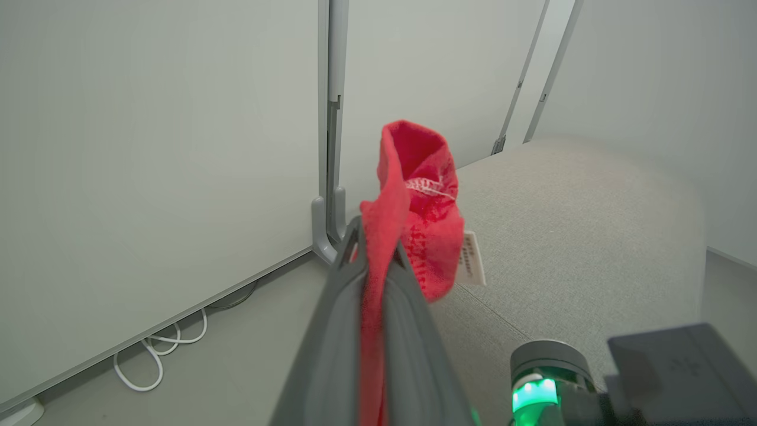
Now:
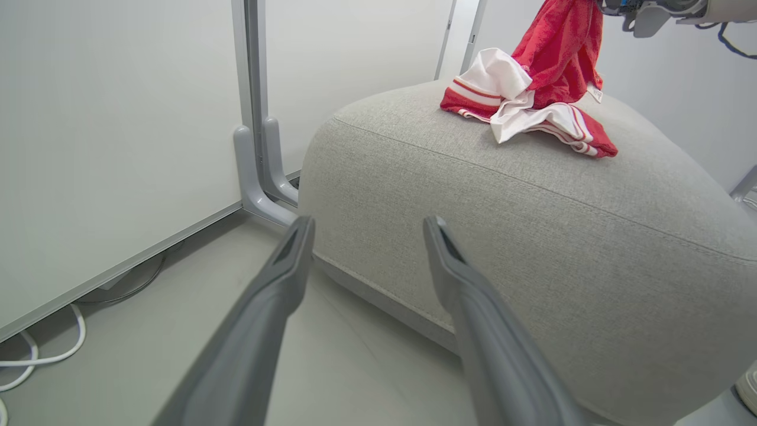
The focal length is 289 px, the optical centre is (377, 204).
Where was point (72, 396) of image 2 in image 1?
[194, 368]
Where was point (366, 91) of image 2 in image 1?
hidden
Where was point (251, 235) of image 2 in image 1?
[314, 270]
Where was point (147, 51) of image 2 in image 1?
[263, 163]
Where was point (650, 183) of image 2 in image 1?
[581, 324]
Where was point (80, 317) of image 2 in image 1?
[205, 316]
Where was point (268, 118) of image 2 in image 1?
[338, 187]
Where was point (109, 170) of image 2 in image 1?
[234, 232]
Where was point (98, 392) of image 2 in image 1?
[209, 369]
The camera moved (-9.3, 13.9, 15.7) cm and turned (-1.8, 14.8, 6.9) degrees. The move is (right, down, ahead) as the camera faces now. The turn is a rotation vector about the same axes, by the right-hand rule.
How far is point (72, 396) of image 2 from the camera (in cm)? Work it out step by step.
Same point in image 1: (194, 368)
Lens distortion: too large to triangulate
Estimated depth ≈ 35.1 cm
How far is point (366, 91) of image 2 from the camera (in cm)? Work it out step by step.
Same point in image 1: hidden, so can't triangulate
Estimated depth ≈ 92.8 cm
